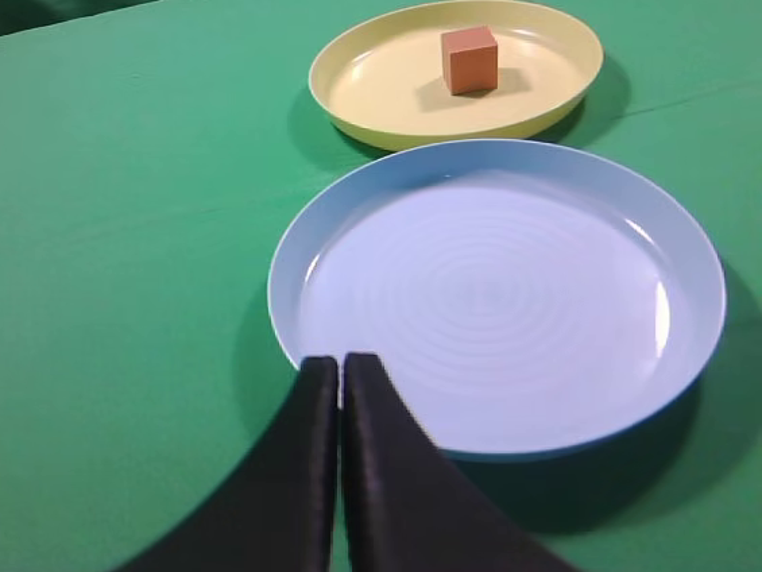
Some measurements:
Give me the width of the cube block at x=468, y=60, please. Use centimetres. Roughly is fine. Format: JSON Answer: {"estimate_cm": 4}
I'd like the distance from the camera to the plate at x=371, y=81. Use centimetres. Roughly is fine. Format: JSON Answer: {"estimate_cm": 50}
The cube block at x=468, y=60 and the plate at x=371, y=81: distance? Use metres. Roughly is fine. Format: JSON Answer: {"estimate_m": 0.08}
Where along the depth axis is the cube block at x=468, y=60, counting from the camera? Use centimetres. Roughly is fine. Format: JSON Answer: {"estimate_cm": 45}
